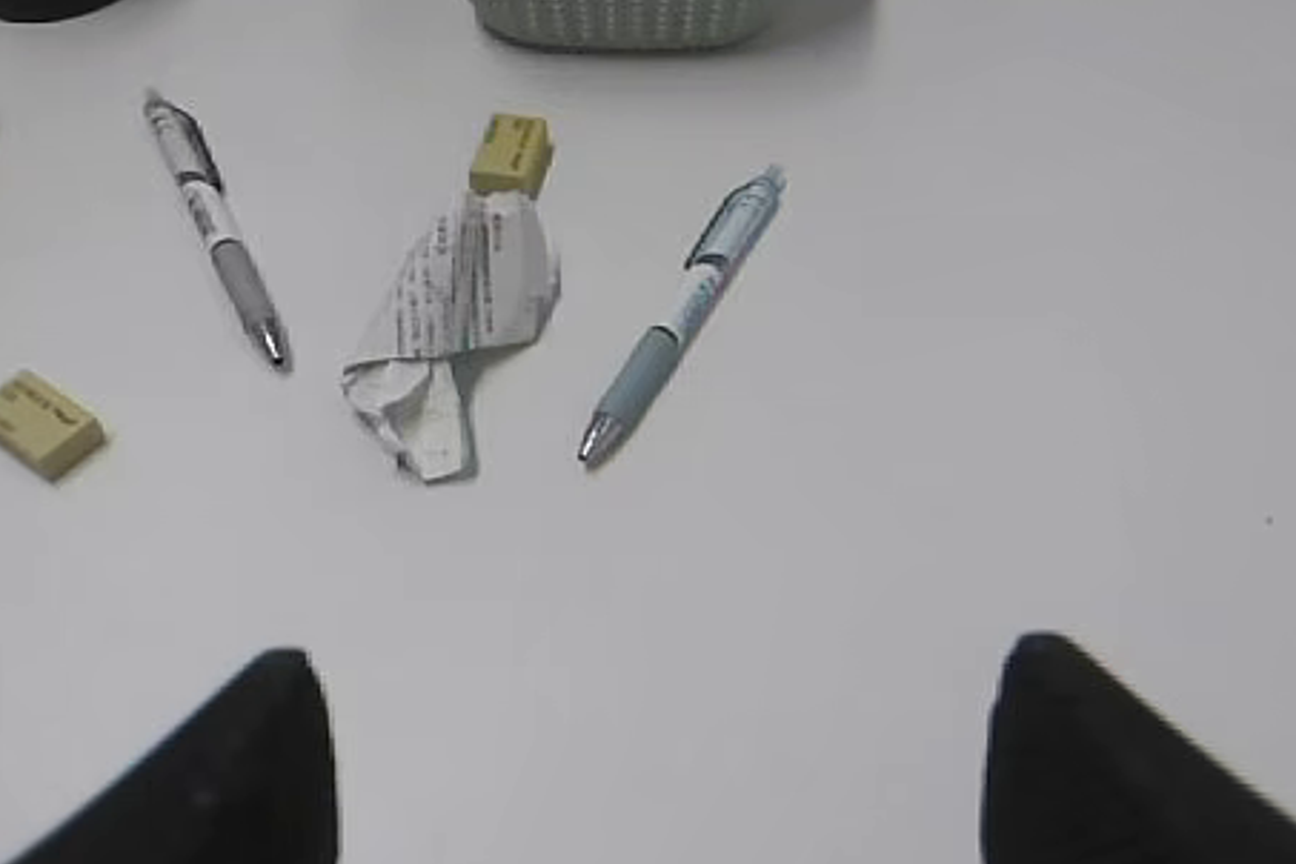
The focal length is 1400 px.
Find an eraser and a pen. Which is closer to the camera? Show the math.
Eraser: at (27, 416), depth: about 41.1 cm
Pen: at (745, 216), depth: about 47.5 cm
Depths: 41.1 < 47.5
Closer: eraser
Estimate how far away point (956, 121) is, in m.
0.519
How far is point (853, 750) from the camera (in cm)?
36.2
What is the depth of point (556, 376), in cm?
43.9
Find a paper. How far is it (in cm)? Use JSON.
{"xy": [479, 281], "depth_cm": 43.1}
